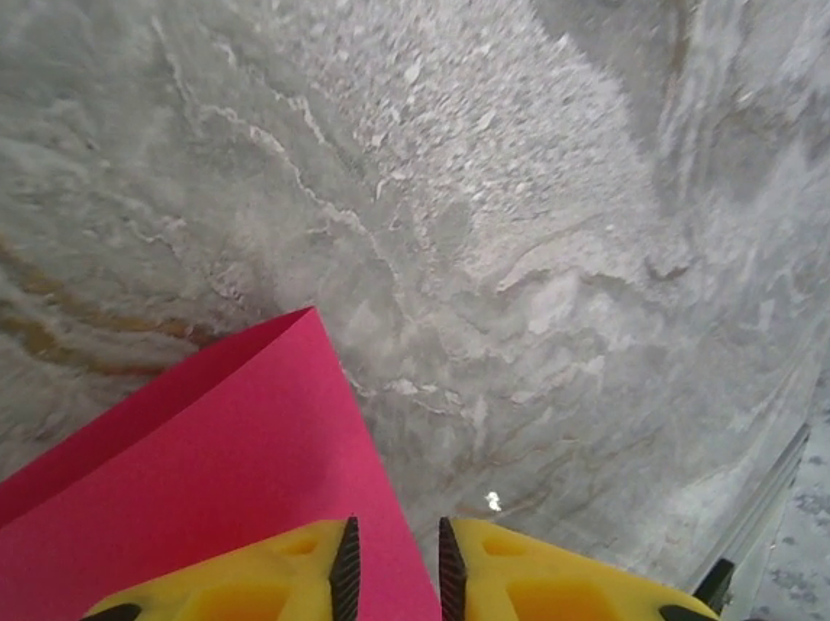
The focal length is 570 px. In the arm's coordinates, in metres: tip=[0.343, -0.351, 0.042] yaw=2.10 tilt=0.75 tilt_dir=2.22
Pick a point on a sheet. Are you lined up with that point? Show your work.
Sheet: pixel (183, 494)
Going straight down, the gripper lands at: (312, 484)
Gap right in the image ≈ -0.025 m
Gap up in the image ≈ 0.010 m
Image right, in the arm's axes = (cos(yaw), sin(yaw)) = (cos(2.10), sin(2.10)) = (-0.505, 0.863)
Image up, in the arm's axes = (-sin(yaw), cos(yaw)) = (-0.863, -0.505)
Move = gap right · image right + gap up · image up = -0.025 · (-0.505, 0.863) + 0.010 · (-0.863, -0.505) = (0.004, -0.027) m
Target = tip + move = (0.343, -0.351) + (0.004, -0.027) = (0.347, -0.378) m
Distance to move = √(0.004² + (-0.027)²) = 0.027 m
Lined up (within 0.02 m)? 0.027 ≥ 0.02, so no
